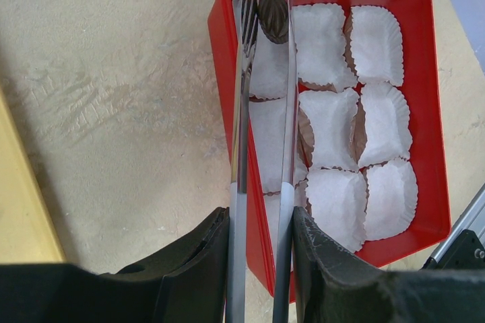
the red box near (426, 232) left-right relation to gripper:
Right
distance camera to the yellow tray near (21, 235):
20 cm
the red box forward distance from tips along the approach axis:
7 cm
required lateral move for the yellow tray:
Left
